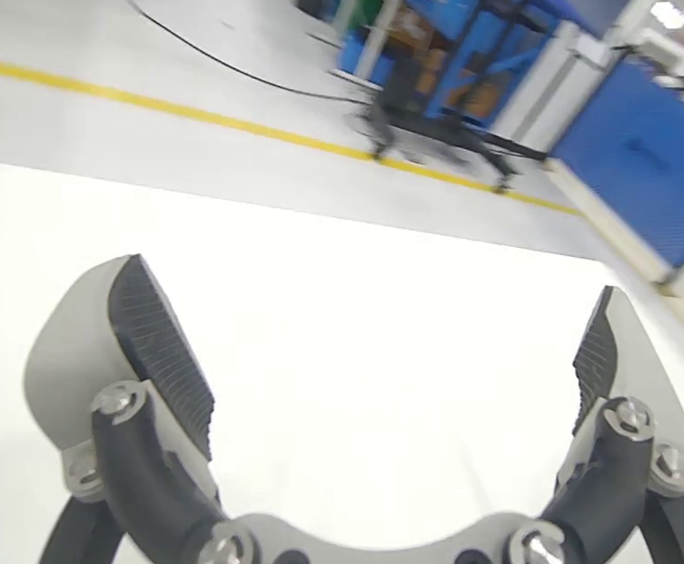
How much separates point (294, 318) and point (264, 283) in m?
0.044

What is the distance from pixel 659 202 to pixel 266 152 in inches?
112.28

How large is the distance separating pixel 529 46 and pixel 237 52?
199.5 centimetres

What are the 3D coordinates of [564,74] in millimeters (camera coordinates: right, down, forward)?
(1696, -1591, 3080)

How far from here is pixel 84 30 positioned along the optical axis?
6.990 feet

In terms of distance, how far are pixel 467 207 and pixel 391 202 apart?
58.4 cm

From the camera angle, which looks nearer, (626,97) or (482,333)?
(482,333)

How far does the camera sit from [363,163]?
2.355 metres

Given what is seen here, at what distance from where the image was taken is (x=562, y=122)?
3.507 meters

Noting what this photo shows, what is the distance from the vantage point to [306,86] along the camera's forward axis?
277.3cm

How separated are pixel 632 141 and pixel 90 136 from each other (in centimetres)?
351.2

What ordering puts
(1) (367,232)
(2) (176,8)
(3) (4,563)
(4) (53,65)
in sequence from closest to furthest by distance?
(3) (4,563) < (1) (367,232) < (4) (53,65) < (2) (176,8)

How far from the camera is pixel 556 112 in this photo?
3.415 metres

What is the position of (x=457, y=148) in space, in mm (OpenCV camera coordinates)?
(853, -992, 3123)

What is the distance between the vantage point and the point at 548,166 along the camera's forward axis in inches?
148.15

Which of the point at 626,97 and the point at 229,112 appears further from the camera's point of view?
the point at 626,97

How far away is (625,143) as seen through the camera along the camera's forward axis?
3.115 metres

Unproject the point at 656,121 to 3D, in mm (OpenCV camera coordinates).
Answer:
(2327, -1198, 2894)

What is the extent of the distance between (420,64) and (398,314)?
7.560ft

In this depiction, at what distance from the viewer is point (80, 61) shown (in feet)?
6.376

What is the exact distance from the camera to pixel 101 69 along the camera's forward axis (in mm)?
1960

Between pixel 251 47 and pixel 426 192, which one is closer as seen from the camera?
pixel 426 192

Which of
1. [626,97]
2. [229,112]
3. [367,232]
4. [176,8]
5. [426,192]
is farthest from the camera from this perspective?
[626,97]
